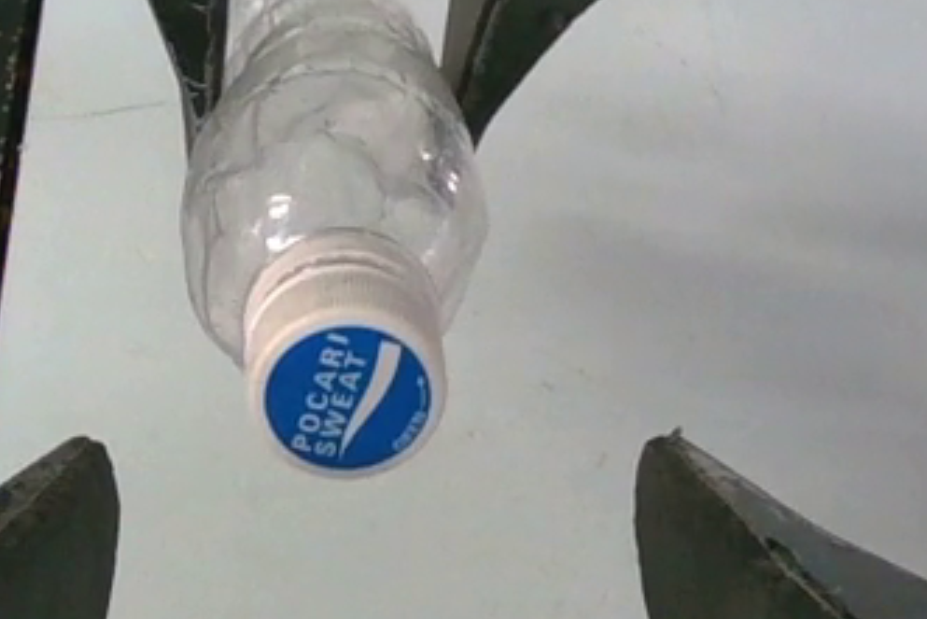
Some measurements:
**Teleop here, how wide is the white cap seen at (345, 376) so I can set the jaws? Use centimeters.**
Around 2.9 centimeters

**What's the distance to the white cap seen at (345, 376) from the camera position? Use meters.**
Around 0.175 meters

